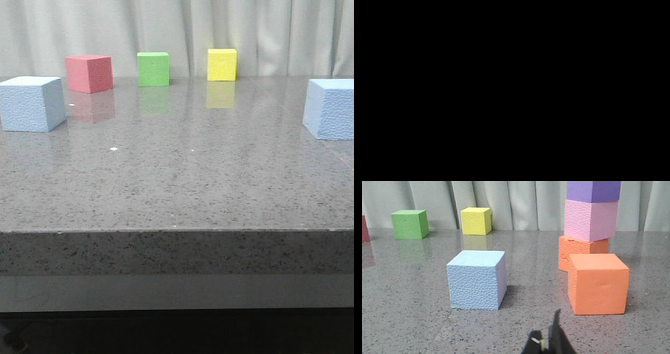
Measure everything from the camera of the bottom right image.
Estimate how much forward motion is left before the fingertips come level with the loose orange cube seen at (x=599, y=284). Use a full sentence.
The fingertips would come level with the loose orange cube seen at (x=599, y=284) after a forward move of 0.206 meters.
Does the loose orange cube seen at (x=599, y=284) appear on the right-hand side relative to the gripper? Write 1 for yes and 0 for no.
1
